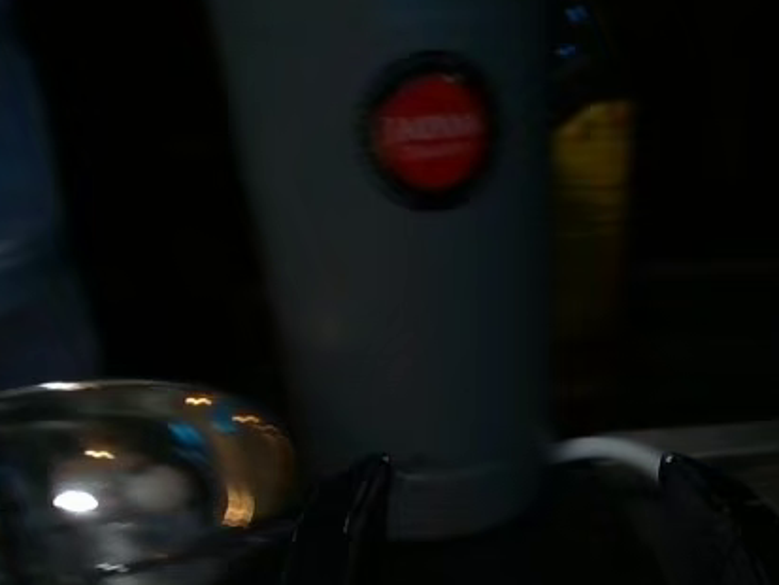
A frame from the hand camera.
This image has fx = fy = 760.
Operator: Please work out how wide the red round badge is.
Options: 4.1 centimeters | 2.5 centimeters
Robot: 4.1 centimeters
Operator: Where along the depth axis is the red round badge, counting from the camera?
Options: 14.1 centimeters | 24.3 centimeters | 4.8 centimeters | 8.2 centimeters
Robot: 24.3 centimeters
